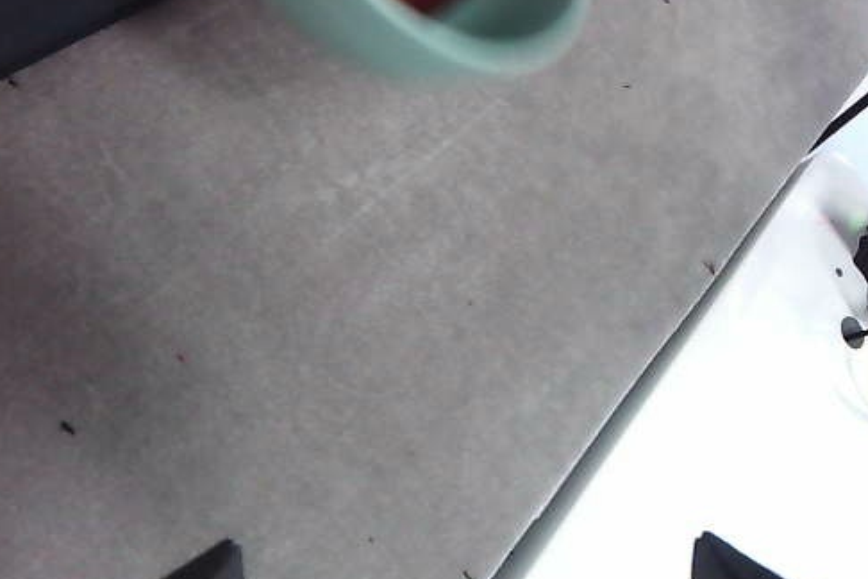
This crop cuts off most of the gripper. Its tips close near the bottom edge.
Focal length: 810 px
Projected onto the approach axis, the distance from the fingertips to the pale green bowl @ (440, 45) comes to 148 mm.
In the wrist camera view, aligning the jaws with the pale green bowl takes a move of 10 mm to the left and 75 mm up.
